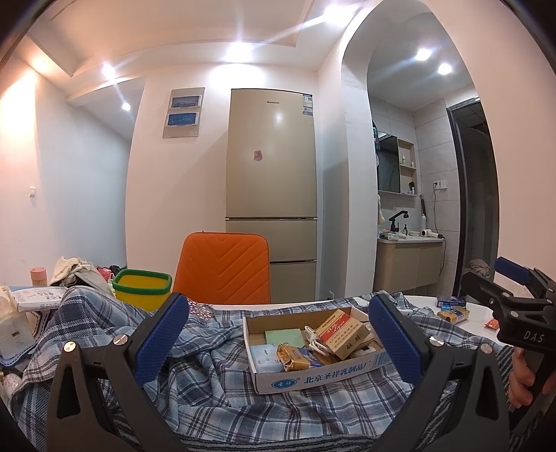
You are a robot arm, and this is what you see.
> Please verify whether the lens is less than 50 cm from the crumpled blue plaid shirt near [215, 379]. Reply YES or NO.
YES
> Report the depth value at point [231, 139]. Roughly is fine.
112 cm
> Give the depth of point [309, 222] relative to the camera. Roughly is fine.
122 cm
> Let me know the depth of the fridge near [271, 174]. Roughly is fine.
117 cm
